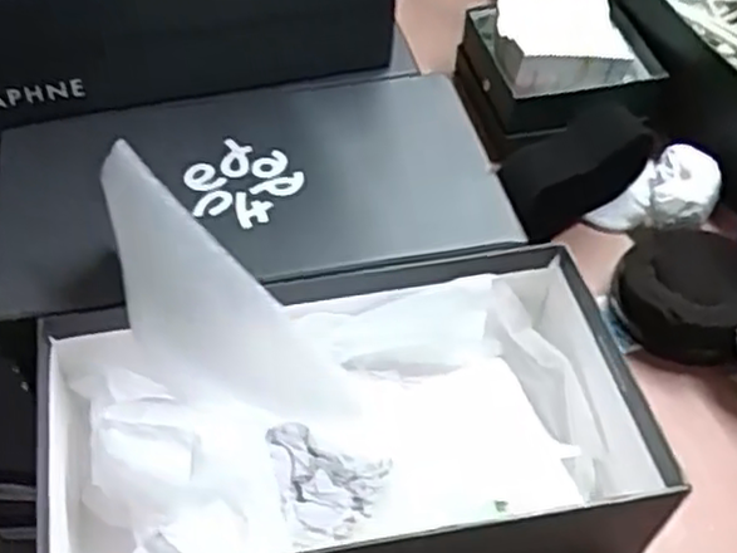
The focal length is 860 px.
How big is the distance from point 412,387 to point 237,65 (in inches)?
9.07

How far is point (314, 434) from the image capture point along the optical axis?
1.416ft

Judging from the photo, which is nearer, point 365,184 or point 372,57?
point 365,184

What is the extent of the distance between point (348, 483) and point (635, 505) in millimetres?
134

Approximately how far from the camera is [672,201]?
0.604 m

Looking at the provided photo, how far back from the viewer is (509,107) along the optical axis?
26.04 inches

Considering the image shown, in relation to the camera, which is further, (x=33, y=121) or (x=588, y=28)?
(x=588, y=28)

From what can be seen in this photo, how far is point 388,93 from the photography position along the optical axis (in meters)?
0.578

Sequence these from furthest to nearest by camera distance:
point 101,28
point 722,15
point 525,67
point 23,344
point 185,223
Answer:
point 722,15
point 525,67
point 101,28
point 23,344
point 185,223

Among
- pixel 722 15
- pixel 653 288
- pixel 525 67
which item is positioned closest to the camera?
pixel 653 288

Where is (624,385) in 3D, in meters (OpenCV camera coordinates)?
(0.126, 0.054, 0.441)

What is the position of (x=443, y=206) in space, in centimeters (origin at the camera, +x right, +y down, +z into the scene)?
(4.2, -4.0, 50.0)

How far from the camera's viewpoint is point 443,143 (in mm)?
535

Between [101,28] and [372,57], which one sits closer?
[101,28]

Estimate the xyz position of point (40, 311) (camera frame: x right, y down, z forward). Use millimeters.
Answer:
(-173, 18, 441)

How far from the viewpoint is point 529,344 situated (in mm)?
524

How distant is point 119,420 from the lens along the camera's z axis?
0.416m

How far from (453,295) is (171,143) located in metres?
0.195

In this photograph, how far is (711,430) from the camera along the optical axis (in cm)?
54.1

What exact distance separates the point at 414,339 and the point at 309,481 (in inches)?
4.83

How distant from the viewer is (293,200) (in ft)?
1.669

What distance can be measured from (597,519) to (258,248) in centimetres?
22.4

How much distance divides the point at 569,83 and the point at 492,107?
0.195ft
